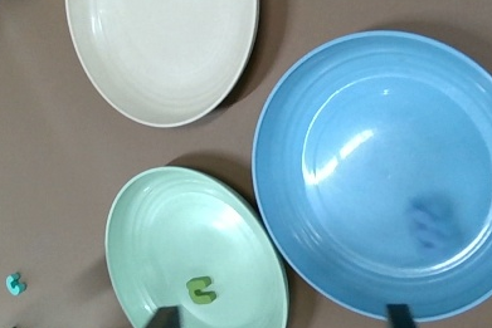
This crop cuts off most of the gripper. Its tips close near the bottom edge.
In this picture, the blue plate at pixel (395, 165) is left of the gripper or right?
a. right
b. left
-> a.
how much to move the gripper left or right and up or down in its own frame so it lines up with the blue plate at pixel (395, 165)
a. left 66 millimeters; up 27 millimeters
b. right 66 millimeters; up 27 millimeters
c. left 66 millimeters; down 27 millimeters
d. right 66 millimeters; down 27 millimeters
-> b.
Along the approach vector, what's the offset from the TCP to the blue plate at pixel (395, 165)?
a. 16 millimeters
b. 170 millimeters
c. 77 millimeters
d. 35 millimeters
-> b.
